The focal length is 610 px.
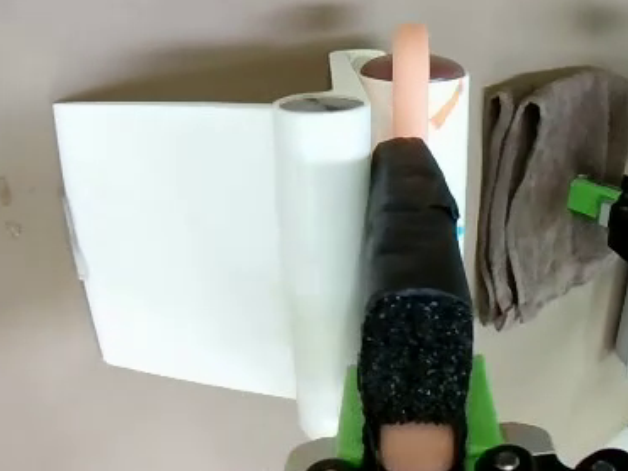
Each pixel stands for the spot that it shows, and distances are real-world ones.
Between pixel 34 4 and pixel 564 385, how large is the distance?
0.491 metres

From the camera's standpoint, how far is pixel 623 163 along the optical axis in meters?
0.427

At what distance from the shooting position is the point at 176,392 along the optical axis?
0.261 meters

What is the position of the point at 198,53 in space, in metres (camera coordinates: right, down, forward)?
(-0.044, -0.067, 0.218)

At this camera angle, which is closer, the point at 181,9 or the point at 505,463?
the point at 505,463

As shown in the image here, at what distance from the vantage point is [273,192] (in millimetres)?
177

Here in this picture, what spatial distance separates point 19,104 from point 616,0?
1.200 feet

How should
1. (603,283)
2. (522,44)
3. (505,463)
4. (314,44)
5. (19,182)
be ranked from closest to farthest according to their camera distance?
(505,463) → (19,182) → (314,44) → (522,44) → (603,283)

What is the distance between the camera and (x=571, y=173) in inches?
14.64

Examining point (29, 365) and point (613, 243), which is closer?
point (29, 365)

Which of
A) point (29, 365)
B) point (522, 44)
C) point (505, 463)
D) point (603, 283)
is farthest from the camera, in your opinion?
point (603, 283)

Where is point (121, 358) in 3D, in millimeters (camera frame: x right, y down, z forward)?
(-77, 47, 231)

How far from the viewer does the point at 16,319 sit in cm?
20.9

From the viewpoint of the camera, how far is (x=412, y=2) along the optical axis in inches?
10.42

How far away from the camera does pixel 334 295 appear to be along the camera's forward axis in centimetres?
16.8

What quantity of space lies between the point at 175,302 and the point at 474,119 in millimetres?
189

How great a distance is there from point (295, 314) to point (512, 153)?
198 millimetres

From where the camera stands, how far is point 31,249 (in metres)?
0.205

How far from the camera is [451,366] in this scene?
0.350 ft

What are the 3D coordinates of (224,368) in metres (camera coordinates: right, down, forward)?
(-0.033, 0.047, 0.213)

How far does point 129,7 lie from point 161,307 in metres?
0.104

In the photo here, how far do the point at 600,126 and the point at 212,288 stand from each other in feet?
0.980

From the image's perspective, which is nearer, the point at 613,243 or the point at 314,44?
the point at 314,44
